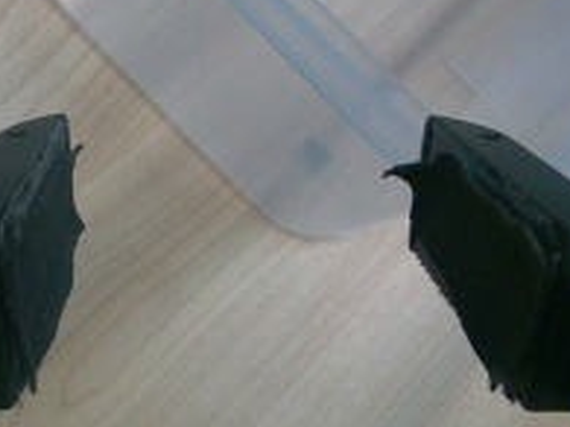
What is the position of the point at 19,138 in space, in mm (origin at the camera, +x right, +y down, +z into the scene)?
(-41, -11, 93)

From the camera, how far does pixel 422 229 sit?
0.362 feet

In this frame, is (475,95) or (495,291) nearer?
(495,291)

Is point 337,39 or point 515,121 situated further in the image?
point 515,121

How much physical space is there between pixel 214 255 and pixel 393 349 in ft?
0.217

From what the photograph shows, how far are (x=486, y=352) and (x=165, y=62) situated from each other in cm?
13.9

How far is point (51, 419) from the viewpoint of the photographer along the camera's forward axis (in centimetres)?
18.1

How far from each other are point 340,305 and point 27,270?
0.148 m

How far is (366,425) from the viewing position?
0.687 feet

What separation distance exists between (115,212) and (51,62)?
2.16 inches

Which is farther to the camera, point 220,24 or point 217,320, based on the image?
point 217,320

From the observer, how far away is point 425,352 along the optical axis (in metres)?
0.220

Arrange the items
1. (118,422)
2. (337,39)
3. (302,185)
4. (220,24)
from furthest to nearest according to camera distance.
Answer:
(302,185) → (118,422) → (220,24) → (337,39)

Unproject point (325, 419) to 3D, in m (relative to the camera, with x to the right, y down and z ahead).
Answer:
(0.012, 0.064, 0.206)

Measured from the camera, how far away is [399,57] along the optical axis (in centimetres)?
23.9

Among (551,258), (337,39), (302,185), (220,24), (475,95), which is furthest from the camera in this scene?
(475,95)

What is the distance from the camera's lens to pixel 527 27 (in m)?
0.259

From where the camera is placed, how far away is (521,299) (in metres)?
0.085

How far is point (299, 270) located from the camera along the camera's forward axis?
212 mm

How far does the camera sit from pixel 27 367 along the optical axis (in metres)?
0.079

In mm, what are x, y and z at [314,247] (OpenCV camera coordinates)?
(9, 11, 215)

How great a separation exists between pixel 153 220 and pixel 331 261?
0.199 ft

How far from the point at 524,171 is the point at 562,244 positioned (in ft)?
0.053
